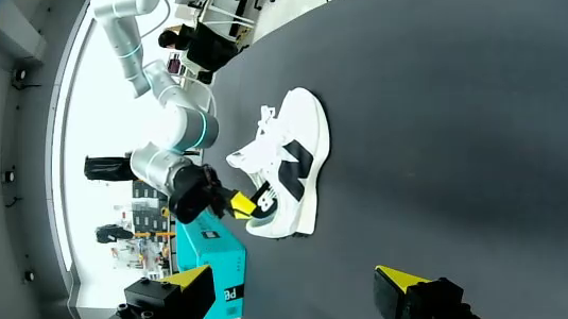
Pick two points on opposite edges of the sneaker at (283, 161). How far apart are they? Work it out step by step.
True size ~ 15.8 cm
Endpoints: (232, 152), (320, 169)
Size in the image = sqrt((320 - 232)**2 + (169 - 152)**2) = 90 px
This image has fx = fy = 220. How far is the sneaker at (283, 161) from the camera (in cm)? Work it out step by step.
Distance from the camera = focal length * true size / size in the image = 220 * 15.8 / 90 = 38.6 cm
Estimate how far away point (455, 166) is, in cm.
22.8
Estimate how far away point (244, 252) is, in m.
0.652
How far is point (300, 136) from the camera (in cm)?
39.0
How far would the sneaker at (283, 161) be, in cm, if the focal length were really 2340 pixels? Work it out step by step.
Distance from the camera = focal length * true size / size in the image = 2340 * 15.8 / 90 = 410.8 cm
